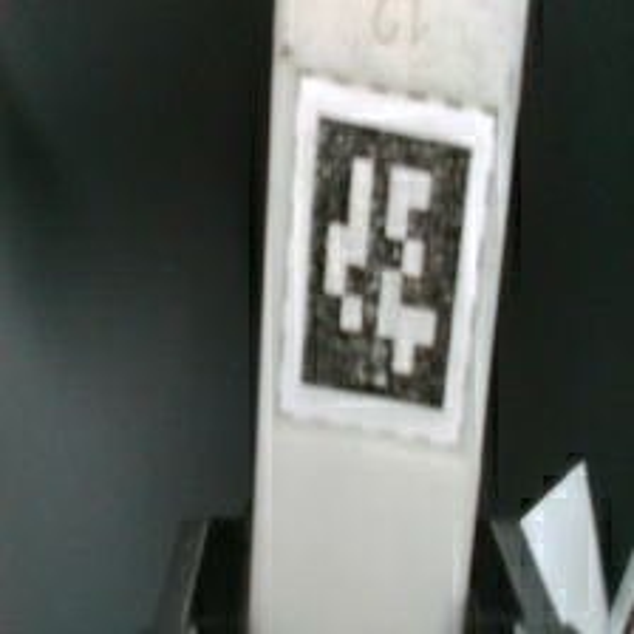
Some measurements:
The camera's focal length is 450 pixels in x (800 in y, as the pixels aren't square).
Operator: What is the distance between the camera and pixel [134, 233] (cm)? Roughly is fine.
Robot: 10 centimetres
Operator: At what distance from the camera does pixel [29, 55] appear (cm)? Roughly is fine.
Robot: 9 centimetres
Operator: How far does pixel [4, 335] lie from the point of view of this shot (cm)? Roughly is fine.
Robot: 10 centimetres
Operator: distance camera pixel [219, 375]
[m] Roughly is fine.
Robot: 0.11 metres
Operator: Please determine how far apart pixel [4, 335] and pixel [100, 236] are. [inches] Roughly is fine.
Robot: 1 inch
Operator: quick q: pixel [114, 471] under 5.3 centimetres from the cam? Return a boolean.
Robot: False
